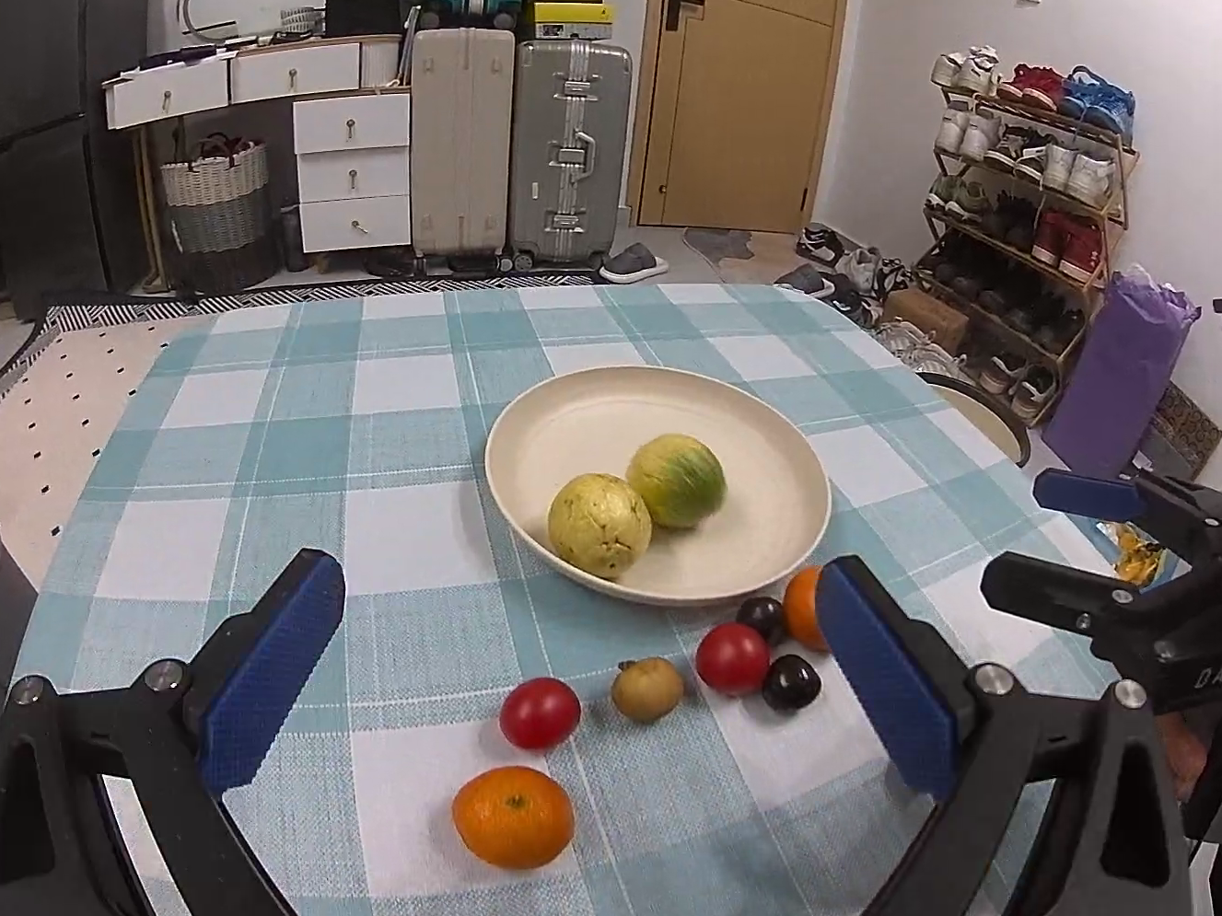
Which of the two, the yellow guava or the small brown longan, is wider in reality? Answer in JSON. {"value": "yellow guava"}
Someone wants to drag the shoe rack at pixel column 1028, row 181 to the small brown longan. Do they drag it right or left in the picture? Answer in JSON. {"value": "left"}
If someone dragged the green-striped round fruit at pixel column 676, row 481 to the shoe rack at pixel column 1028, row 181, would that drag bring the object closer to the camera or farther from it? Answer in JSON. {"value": "farther"}
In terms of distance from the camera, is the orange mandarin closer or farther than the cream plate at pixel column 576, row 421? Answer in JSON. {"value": "closer"}
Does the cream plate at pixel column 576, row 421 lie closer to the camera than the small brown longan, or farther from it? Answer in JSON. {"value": "farther"}
